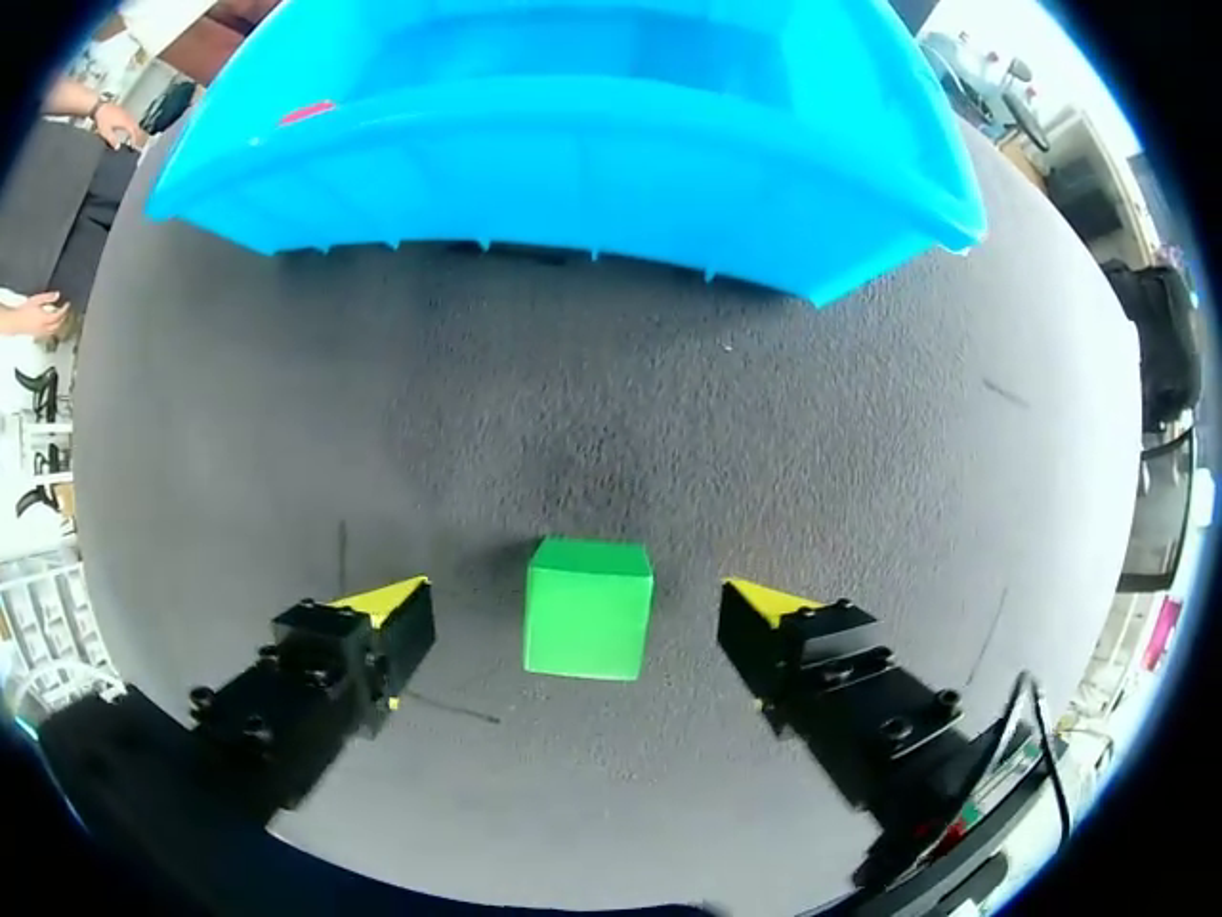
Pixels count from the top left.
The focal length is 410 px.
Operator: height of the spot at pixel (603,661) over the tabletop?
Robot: ~1.1 inches
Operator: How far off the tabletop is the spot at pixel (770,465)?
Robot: ~0.0 inches
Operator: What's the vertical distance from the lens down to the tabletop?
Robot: ~4.6 inches
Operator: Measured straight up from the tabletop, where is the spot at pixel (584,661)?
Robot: ~1.1 inches
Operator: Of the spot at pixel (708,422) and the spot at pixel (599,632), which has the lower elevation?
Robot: The spot at pixel (708,422)
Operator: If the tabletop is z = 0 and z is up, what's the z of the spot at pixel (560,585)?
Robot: ~1.2 inches
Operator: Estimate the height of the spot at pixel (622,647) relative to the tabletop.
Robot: ~1.1 inches
